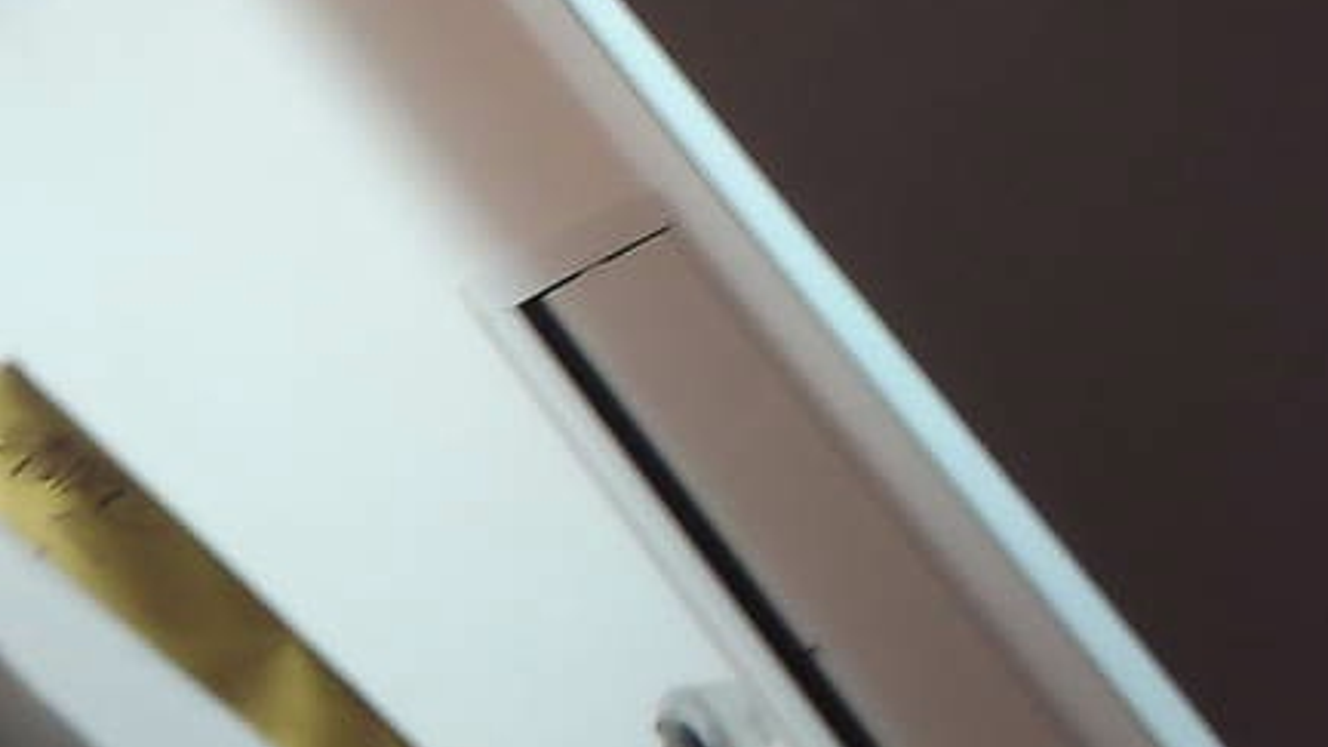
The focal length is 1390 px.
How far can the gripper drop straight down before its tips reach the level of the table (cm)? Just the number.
15.3
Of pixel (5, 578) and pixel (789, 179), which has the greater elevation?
pixel (5, 578)
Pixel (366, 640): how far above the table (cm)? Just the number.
0.0
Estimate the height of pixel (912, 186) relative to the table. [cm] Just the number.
6.0
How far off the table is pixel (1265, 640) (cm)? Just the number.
5.5
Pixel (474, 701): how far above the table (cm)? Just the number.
0.0
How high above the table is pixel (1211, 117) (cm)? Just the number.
14.0
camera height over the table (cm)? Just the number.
23.6
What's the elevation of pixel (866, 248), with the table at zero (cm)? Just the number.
3.4
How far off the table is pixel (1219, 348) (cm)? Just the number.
10.0
